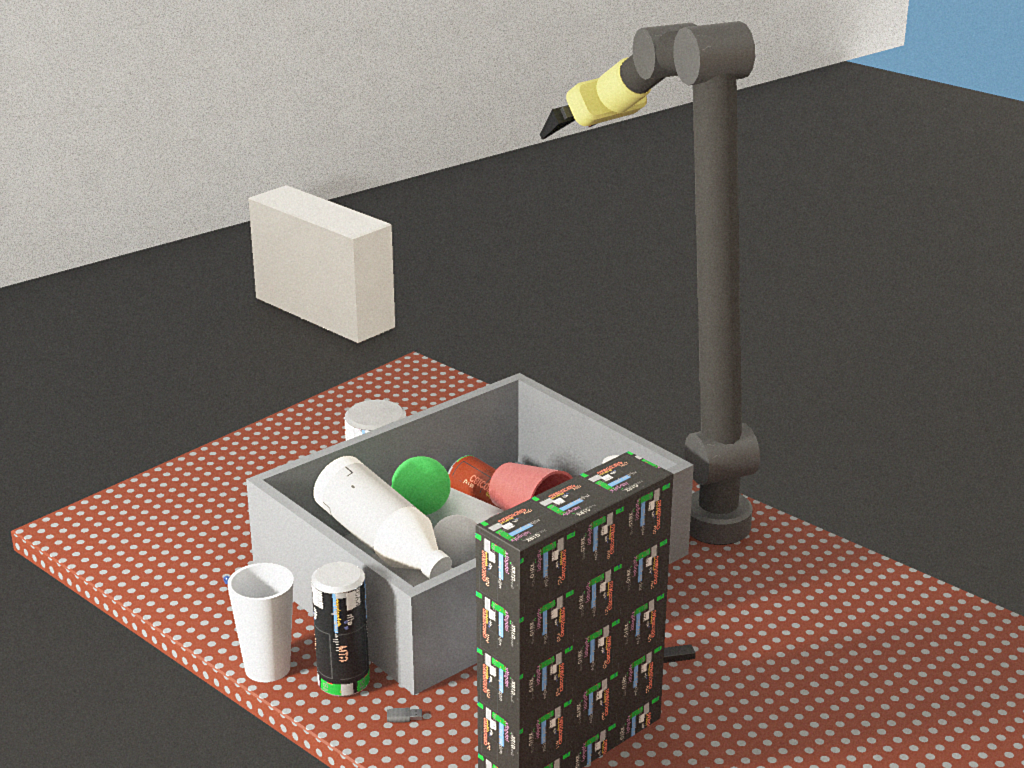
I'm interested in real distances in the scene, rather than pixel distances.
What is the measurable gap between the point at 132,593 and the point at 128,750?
1053 millimetres

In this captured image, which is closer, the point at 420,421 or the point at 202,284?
the point at 420,421

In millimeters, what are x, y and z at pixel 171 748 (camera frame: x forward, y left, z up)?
(2785, 579, -620)

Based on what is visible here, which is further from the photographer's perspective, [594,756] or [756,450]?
[756,450]

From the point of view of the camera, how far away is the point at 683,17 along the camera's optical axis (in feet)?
19.01

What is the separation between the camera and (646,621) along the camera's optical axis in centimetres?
155.7

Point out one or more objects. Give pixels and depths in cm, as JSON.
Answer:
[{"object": "plug", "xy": [679, 653], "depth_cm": 171.5}]

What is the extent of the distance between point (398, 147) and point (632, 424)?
1.75 metres

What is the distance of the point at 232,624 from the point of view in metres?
1.78

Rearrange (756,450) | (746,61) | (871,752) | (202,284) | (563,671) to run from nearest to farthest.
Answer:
1. (563,671)
2. (871,752)
3. (746,61)
4. (756,450)
5. (202,284)

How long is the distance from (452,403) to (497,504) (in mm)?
192

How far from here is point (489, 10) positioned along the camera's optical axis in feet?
17.16

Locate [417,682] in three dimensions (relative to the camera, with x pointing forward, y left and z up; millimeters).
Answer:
(1664, 96, -303)

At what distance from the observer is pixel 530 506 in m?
1.45

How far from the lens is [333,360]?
409.8 centimetres

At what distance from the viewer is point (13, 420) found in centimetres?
381.9

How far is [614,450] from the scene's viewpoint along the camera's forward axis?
1.93 m

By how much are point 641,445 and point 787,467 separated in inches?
71.16
